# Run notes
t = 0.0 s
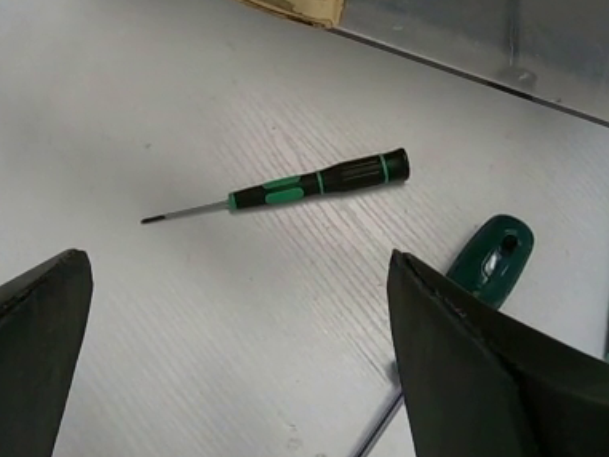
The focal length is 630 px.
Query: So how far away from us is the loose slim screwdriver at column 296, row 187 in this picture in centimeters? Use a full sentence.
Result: Measured from the camera, the loose slim screwdriver at column 296, row 187 is 33.5 cm away.
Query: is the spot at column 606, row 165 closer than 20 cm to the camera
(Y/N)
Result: N
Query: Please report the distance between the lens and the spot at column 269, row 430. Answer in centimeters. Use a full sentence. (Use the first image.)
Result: The distance between the camera and the spot at column 269, row 430 comes out to 31.6 cm.
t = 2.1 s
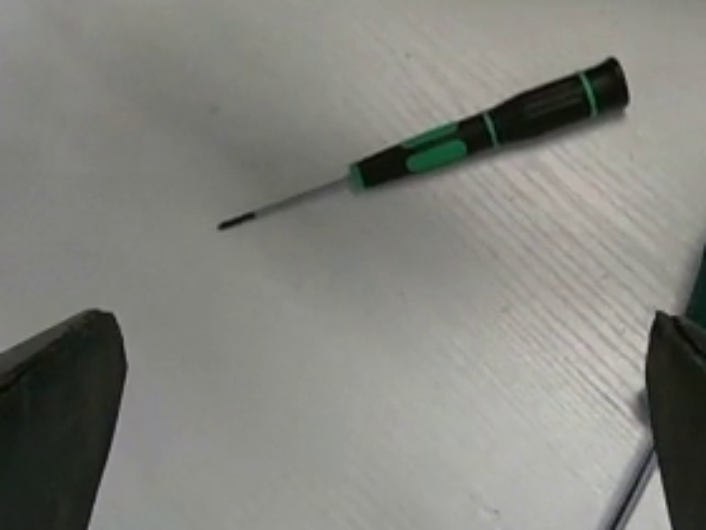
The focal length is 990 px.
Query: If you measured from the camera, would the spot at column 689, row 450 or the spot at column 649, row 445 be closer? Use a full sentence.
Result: Of the spot at column 689, row 450 and the spot at column 649, row 445, the one in front from the camera's view is the spot at column 689, row 450.
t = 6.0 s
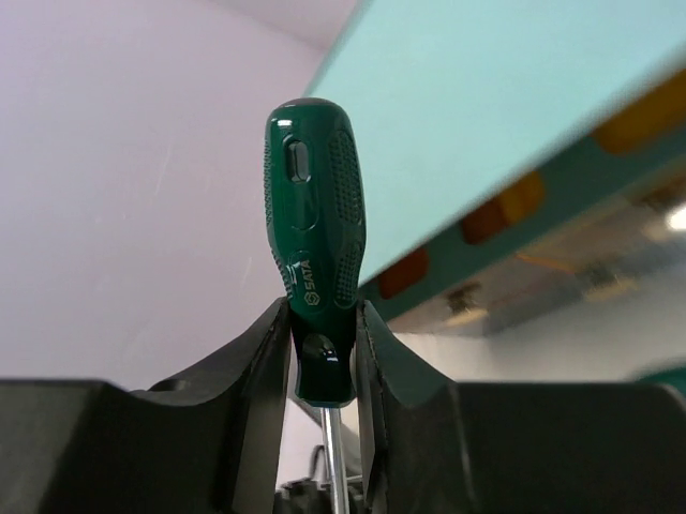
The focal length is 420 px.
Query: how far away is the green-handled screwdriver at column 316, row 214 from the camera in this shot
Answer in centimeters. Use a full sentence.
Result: The camera depth at the green-handled screwdriver at column 316, row 214 is 11.7 cm.
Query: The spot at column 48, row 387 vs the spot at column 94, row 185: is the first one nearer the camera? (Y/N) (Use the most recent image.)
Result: Y
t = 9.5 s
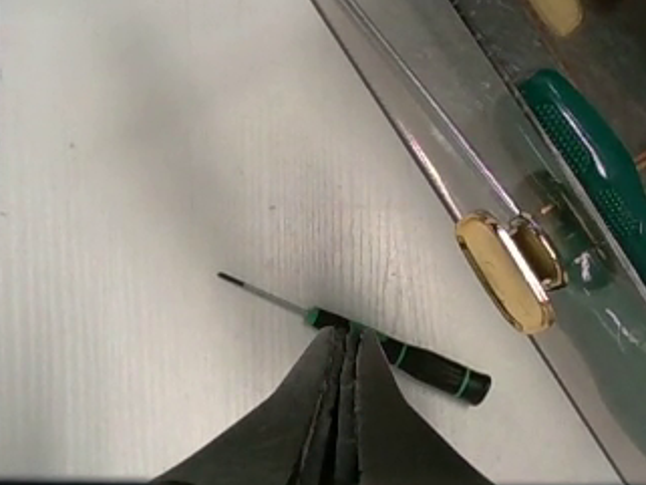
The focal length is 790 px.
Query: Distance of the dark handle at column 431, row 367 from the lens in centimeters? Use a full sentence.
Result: The dark handle at column 431, row 367 lies at roughly 39.5 cm from the camera.
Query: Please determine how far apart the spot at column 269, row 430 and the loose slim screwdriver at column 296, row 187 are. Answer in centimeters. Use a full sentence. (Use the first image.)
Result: A straight line from the spot at column 269, row 430 to the loose slim screwdriver at column 296, row 187 would be 12.5 cm long.
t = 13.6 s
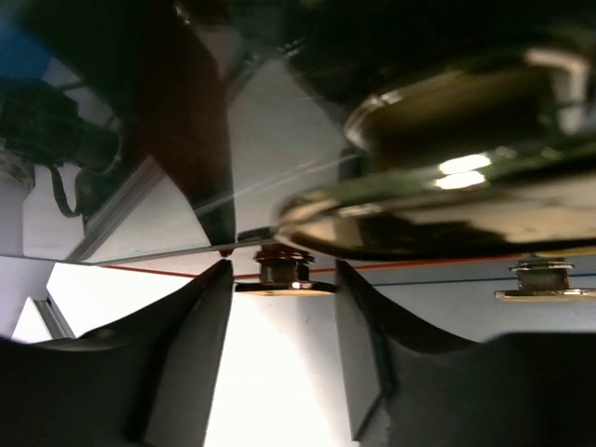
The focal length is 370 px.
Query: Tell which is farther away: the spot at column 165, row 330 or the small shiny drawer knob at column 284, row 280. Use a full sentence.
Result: Comparing the small shiny drawer knob at column 284, row 280 and the spot at column 165, row 330, the more distant object is the small shiny drawer knob at column 284, row 280.
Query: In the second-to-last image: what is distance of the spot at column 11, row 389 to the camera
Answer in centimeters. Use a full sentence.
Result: The spot at column 11, row 389 has a depth from the camera of 36.7 cm.
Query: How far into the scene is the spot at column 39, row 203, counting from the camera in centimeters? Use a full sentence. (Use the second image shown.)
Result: The spot at column 39, row 203 has a depth from the camera of 35.9 cm.
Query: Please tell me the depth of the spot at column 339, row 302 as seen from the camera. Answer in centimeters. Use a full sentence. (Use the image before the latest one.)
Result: The estimated depth of the spot at column 339, row 302 from the camera is 40.6 cm.
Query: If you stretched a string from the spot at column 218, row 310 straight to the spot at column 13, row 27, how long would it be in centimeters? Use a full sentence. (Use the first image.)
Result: The vector from the spot at column 218, row 310 to the spot at column 13, row 27 has a length of 21.4 cm.
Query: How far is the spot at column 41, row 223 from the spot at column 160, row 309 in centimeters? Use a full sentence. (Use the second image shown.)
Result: From the spot at column 41, row 223 to the spot at column 160, row 309 it is 5.5 cm.
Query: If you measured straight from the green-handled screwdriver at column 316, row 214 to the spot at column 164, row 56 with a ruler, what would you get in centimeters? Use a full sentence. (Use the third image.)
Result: From the green-handled screwdriver at column 316, row 214 to the spot at column 164, row 56 it is 77.1 cm.
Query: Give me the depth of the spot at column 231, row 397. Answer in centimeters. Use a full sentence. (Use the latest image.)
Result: The distance between the lens and the spot at column 231, row 397 is 30.1 cm.
